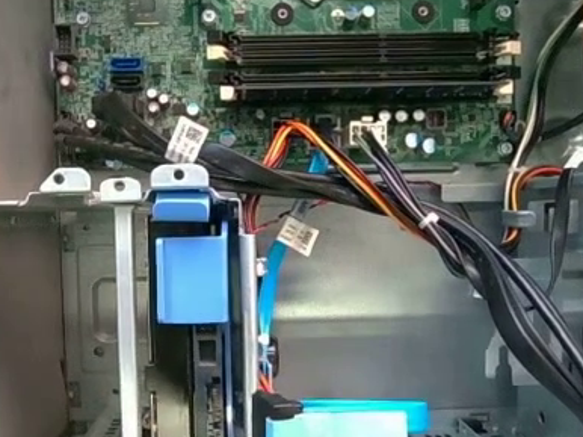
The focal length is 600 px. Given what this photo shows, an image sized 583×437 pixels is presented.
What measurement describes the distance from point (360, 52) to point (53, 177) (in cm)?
19.2

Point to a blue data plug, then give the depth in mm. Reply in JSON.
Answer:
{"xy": [340, 427], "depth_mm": 145}

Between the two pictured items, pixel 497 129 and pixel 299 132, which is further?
pixel 497 129

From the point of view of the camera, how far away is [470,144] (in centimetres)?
33.3

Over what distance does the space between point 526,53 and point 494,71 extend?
3.8cm

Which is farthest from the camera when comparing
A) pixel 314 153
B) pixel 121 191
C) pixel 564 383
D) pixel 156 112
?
pixel 156 112

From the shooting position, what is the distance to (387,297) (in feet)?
1.14

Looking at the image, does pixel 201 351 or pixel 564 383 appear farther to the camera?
pixel 564 383

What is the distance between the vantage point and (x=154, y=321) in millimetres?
182

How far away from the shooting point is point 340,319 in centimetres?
34.4

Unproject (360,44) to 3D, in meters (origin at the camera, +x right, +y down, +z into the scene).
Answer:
(0.035, -0.090, 0.318)

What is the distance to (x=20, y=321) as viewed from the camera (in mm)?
251

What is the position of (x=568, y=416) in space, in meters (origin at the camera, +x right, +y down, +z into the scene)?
(0.133, 0.096, 0.293)

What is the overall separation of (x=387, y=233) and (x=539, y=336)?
12.7cm

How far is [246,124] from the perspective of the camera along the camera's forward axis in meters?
0.32

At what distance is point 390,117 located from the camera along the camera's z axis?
1.043ft

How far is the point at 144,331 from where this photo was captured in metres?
0.18

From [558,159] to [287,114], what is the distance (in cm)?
15.7
